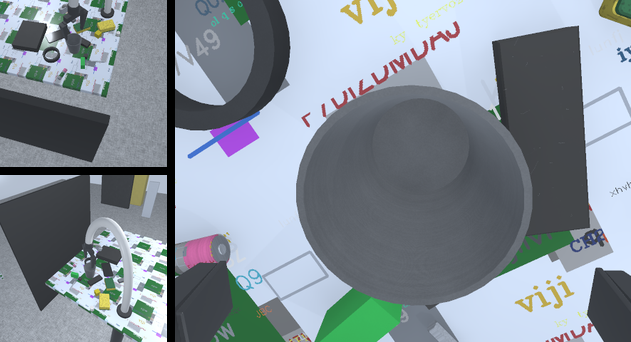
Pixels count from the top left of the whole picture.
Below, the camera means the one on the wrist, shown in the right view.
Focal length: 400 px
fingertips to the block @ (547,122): 13.5 cm
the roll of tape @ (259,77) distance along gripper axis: 11.9 cm
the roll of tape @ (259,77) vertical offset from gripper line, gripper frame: up by 4.7 cm
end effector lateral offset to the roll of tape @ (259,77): left by 8.0 cm
